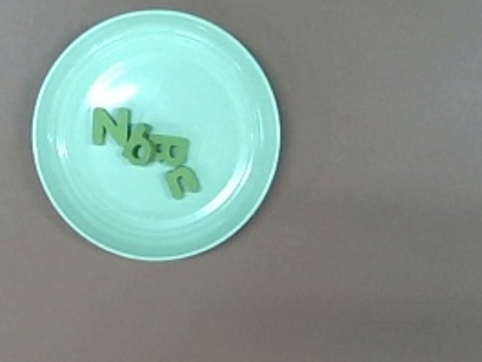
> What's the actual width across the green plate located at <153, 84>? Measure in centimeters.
19.8 centimeters
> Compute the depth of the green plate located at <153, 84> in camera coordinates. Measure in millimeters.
578 millimeters
